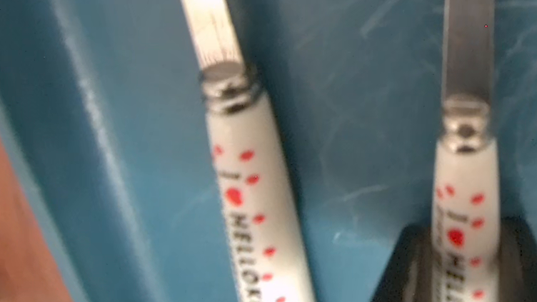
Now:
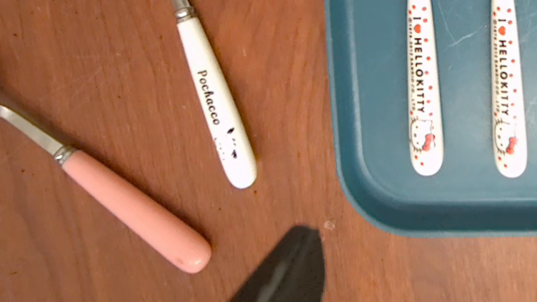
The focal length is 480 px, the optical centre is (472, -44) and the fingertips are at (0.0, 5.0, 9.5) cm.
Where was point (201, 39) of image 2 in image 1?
out of view
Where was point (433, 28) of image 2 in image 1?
[286, 174]
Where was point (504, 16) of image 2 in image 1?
[463, 209]
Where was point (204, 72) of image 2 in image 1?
out of view
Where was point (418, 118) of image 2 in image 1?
out of view
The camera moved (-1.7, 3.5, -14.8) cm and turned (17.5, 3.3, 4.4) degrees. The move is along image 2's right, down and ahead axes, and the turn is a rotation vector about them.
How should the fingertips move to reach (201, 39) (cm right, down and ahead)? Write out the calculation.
Match in image 1: out of view, so can't triangulate
Depth by eye ~ 22.1 cm
Right of the camera ~ -12.5 cm
Down from the camera ~ 3.6 cm
From the fingertips = (right, down, depth) - fingertips = (-12.5, 3.6, 22.1) - (0.0, 5.0, 9.5) = (-12.5, -1.4, 12.6) cm
Would closing now pinch that exact spot? no
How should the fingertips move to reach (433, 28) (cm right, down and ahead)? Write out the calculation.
Match in image 1: (286, 174)
Lens distortion: small
Without the rotation = (286, 174) rotated by (-17.5, -3.3, -4.4) degrees = (234, 418)
Disparity in y = 418 - 28 = 390 px
Pixels from centre = 418 - (-44) = 462 px
Depth = (focal length * move down - pixels from centre * move ahead) / disparity = (480 * 3.5 - 462 * (-14.8)) / 390 = (1680 - (-6837.6)) / 390 = 8517.6 / 390 = 21.8 cm
Right of the camera ~ -1.8 cm
Down from the camera ~ 3.0 cm
From the fingertips = (right, down, depth) - fingertips = (-1.8, 3.0, 21.8) - (0.0, 5.0, 9.5) = (-1.8, -2.0, 12.3) cm
Would closing now pinch that exact spot? no
